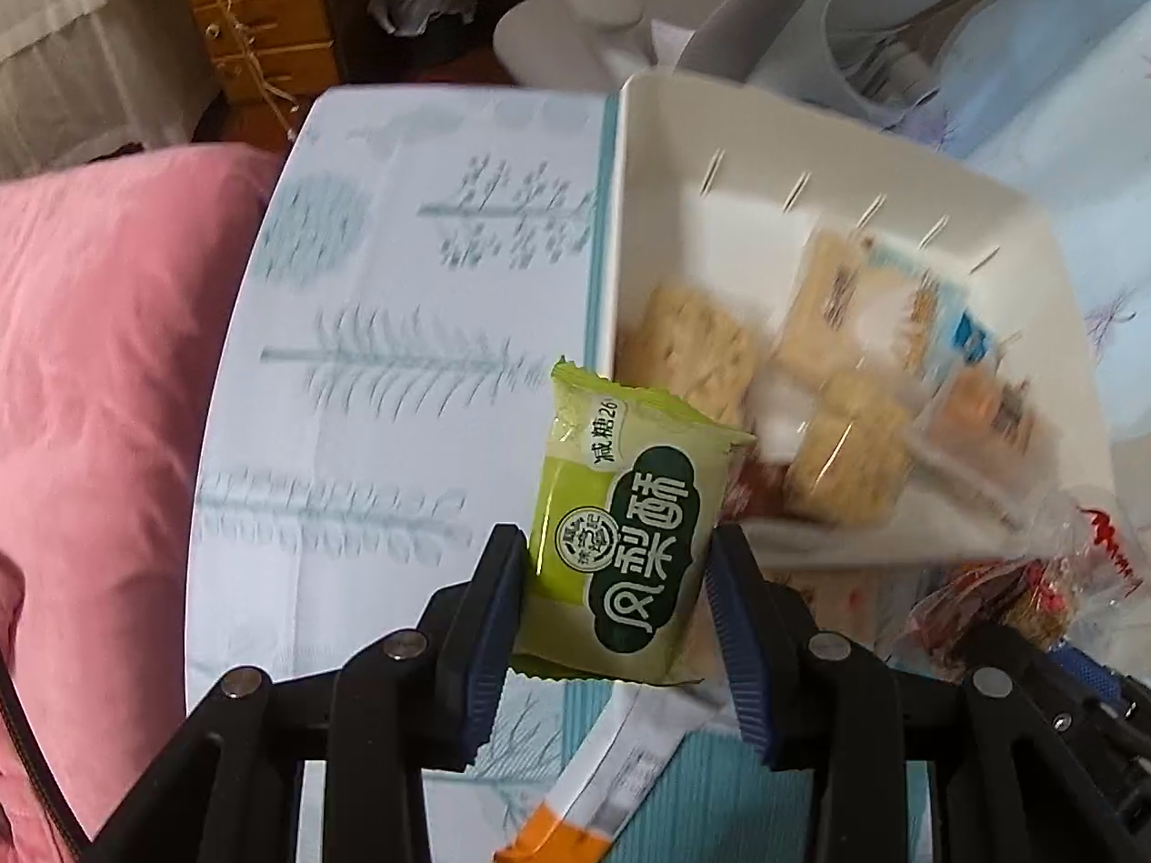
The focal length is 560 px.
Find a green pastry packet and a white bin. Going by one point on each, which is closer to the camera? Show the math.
Green pastry packet: at (626, 533), depth ≈ 11.3 cm
White bin: at (1057, 292), depth ≈ 28.4 cm
Compare the depths: 11.3 < 28.4
Closer: green pastry packet
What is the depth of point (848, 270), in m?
0.300
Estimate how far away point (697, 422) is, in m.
0.119
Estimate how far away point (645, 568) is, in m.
0.113
